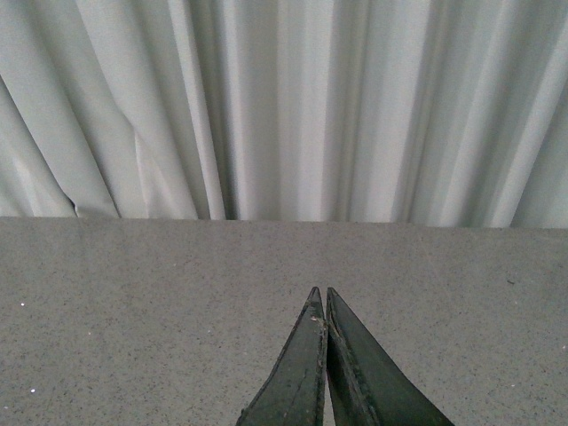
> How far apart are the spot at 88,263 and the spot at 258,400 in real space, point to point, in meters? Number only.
0.591
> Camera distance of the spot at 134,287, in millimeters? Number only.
515
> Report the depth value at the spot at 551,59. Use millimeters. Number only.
506
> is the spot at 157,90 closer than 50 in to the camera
Yes
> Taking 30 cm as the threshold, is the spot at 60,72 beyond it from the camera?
Yes
